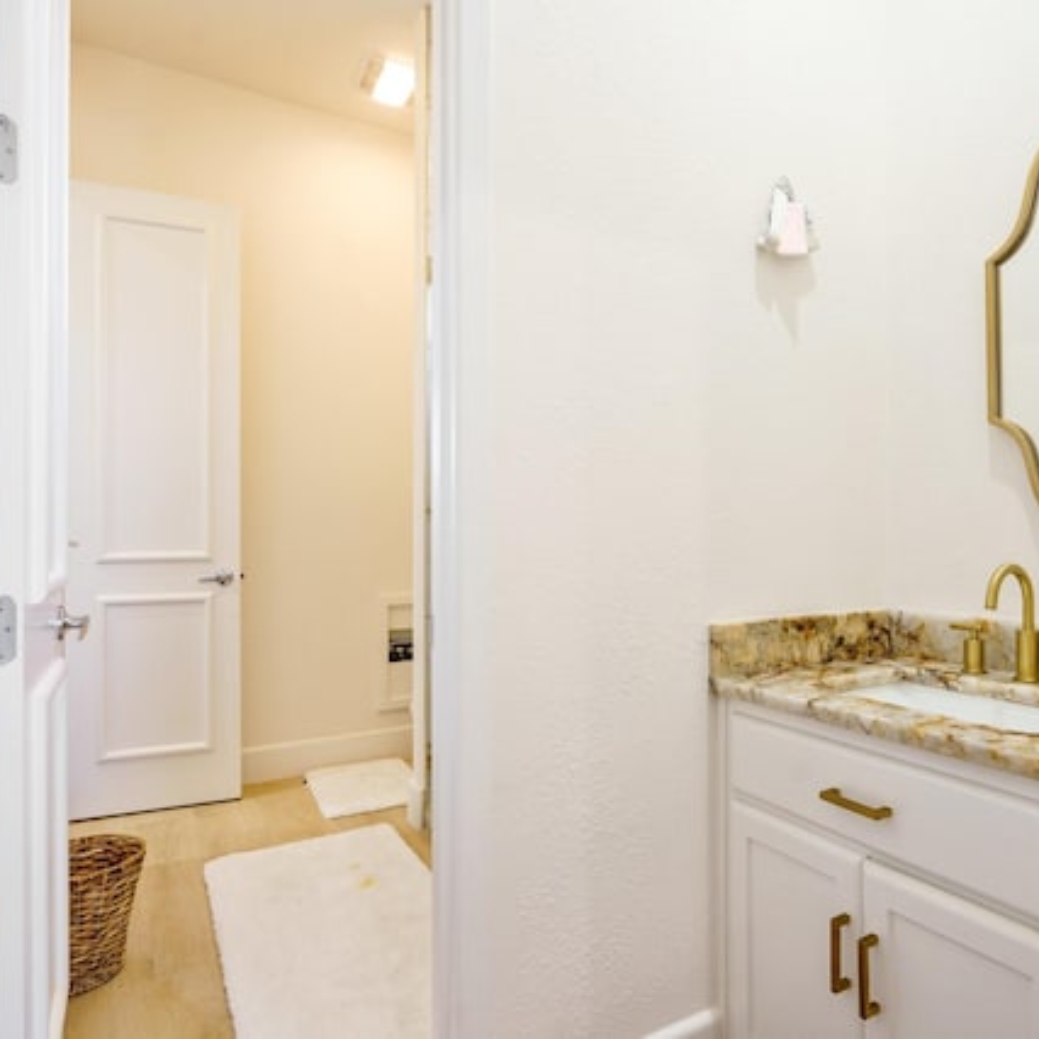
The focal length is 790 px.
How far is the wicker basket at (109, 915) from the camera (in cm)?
190.9
